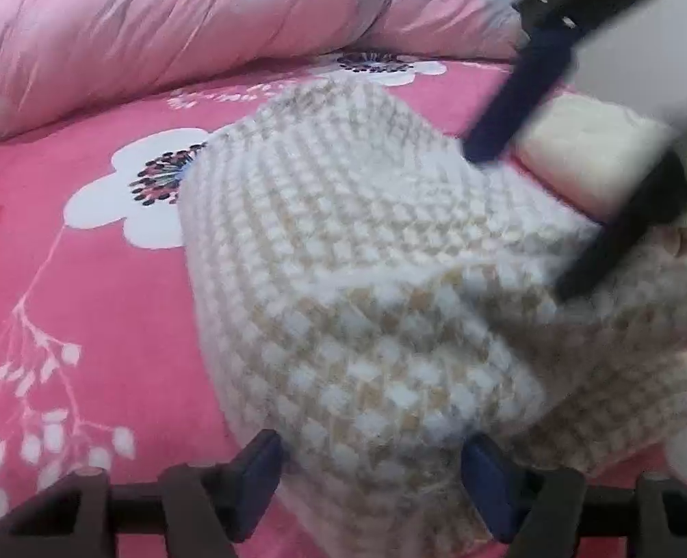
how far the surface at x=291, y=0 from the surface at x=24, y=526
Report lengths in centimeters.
approx. 73.8 centimeters
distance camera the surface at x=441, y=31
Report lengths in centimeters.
approx. 77.1 centimeters
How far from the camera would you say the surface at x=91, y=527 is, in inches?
approx. 2.8 inches
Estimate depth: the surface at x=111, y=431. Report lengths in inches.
approx. 9.9 inches
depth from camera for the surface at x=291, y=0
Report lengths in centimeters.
approx. 66.8 centimeters
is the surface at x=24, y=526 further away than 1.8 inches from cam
yes
